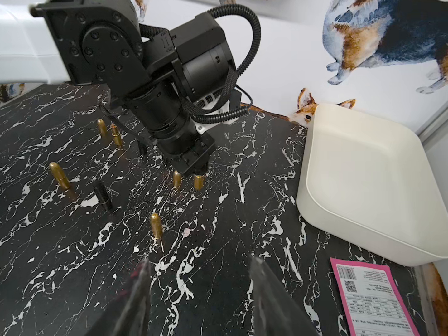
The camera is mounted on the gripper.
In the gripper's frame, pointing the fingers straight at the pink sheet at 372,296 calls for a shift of 29.2 centimetres to the right and 28.3 centimetres down.
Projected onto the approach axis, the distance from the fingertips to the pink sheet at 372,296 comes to 15.9 centimetres.
